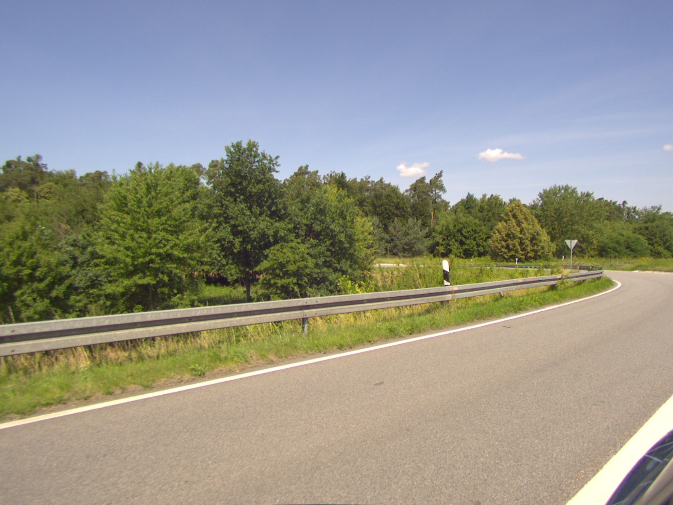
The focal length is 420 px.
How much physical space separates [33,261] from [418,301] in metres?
17.1

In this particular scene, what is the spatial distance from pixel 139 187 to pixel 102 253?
3.59 metres

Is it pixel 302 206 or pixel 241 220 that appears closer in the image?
pixel 241 220

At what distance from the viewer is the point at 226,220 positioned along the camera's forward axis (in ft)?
97.5

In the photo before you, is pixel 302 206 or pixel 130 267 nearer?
pixel 130 267

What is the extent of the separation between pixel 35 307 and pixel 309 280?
1500 centimetres

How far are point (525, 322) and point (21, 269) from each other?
19293 millimetres

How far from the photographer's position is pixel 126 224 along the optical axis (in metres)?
20.1

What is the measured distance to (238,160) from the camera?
2559 centimetres

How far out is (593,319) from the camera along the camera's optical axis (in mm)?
9644

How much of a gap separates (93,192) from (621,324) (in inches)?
1336

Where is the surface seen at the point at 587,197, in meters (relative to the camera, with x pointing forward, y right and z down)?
(80.75, 47.48, -10.11)

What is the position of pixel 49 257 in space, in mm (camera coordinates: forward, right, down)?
(17041, -11996, 208)

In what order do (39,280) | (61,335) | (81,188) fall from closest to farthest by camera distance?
(39,280)
(61,335)
(81,188)

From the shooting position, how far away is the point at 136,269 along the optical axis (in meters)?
21.7

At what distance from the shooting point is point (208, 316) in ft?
88.8

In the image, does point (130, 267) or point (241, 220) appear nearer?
point (130, 267)

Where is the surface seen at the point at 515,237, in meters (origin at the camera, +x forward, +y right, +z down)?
(57.31, 24.06, -1.90)

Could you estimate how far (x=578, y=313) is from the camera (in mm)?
10560

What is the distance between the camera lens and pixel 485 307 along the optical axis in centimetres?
994

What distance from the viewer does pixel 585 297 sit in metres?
14.3

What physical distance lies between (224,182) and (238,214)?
2991mm

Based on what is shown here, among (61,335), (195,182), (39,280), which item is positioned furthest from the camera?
(195,182)
